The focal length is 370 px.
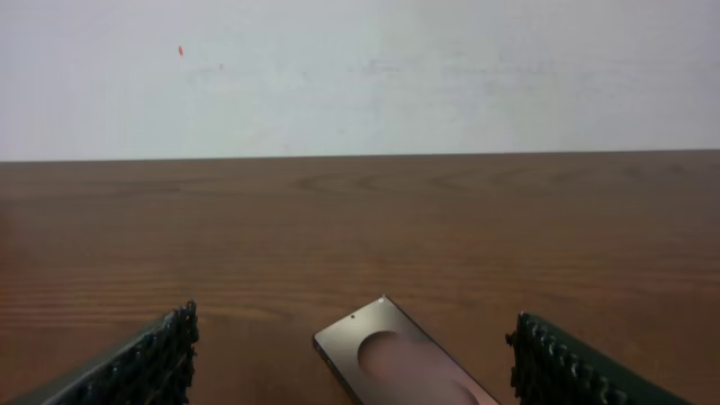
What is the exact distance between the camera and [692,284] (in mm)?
366

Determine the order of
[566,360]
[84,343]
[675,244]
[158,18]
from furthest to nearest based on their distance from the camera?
[158,18] > [675,244] > [84,343] > [566,360]

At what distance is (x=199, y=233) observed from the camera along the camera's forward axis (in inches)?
16.60

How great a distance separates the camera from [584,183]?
557mm

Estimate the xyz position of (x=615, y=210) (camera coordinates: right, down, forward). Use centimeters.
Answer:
(34.1, 1.1, 48.8)

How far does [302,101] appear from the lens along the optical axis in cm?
57.4

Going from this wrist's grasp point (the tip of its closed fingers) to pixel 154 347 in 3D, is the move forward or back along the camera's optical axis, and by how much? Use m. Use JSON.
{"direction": "back", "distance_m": 0.020}

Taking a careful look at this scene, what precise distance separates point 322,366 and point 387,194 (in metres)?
0.28

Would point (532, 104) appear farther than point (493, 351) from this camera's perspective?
Yes

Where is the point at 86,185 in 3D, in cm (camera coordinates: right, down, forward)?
(-39.4, -2.5, 51.4)

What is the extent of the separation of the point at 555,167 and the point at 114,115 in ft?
2.32

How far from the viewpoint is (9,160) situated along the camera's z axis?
57.0cm

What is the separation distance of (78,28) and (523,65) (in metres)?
0.65

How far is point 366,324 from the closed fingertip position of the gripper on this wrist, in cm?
21.7

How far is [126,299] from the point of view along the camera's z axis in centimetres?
33.0

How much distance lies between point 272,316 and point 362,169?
0.31m

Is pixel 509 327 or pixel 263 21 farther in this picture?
pixel 263 21

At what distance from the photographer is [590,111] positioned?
0.64 meters

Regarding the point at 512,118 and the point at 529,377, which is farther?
the point at 512,118

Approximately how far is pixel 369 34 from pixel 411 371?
0.46 m

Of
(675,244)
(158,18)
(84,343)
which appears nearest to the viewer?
(84,343)

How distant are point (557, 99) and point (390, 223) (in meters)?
0.40

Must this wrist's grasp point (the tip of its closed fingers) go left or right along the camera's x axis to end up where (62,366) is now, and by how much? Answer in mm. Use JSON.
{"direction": "left", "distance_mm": 225}

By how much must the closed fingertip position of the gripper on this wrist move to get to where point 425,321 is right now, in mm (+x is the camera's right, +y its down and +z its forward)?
(56, 70, 223)

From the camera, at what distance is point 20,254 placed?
0.38 metres

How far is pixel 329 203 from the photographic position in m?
0.49

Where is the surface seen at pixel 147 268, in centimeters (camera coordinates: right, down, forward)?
(-21.8, 6.6, 36.8)
